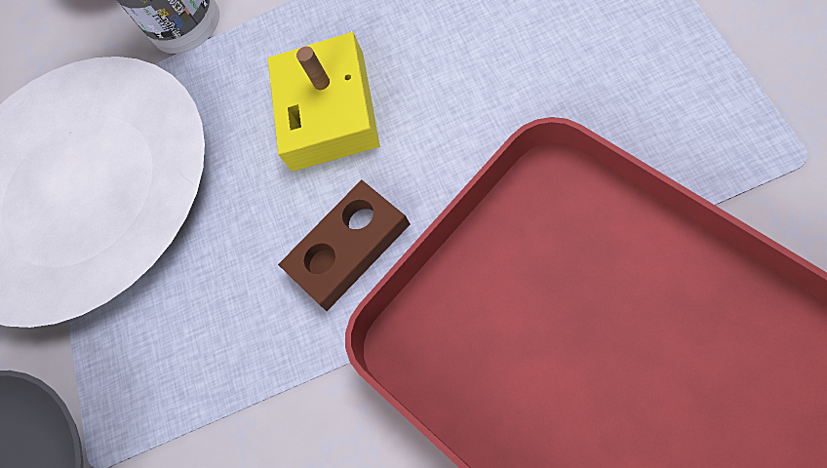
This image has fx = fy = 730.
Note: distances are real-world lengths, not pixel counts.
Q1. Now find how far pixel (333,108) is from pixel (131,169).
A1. About 14.6 centimetres

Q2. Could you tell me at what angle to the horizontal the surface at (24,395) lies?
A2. About 51 deg

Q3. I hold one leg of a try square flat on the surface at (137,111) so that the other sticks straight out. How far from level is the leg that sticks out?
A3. About 68 deg

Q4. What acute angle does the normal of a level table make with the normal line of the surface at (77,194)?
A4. About 0 deg

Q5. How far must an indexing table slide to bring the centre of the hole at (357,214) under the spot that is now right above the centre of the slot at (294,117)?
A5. About 7.6 centimetres

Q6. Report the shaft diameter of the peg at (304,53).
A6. About 1.0 centimetres

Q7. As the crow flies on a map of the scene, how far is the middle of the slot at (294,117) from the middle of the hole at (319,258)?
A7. About 9.2 centimetres

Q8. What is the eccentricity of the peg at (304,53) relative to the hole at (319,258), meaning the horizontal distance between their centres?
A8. About 11.3 centimetres

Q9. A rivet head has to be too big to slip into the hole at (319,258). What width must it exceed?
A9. About 1.9 centimetres

